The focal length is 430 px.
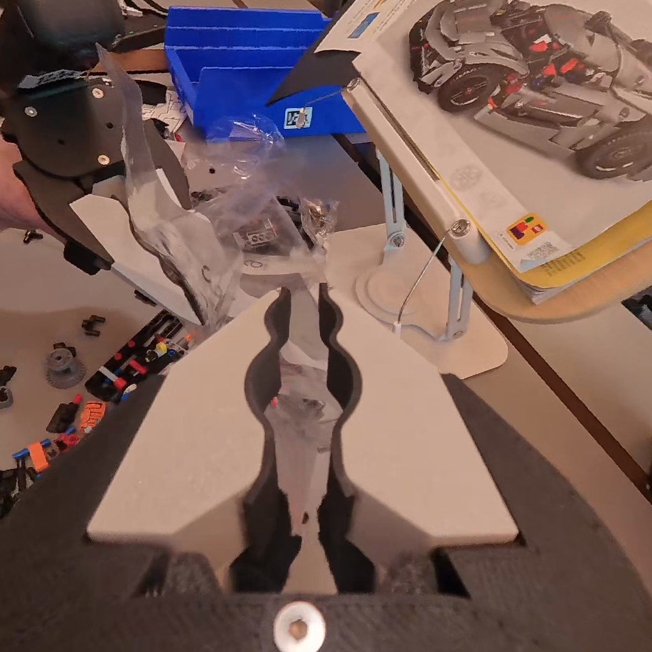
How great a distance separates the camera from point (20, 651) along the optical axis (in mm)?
48

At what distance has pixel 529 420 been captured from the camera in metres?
0.40

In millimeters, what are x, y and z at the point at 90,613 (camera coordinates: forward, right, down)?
(52, -30, 36)

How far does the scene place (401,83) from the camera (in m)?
0.33

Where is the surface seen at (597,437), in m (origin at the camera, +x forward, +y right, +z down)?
(0.403, 0.245, 0.102)

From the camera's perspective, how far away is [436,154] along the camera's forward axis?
0.983ft

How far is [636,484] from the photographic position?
0.38 metres

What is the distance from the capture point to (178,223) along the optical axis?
0.780 ft

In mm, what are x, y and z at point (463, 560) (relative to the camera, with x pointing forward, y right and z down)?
(61, 19, 33)

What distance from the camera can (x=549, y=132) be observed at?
261mm

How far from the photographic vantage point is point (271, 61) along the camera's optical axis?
2.418 ft

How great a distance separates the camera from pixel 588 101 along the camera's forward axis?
10.03 inches
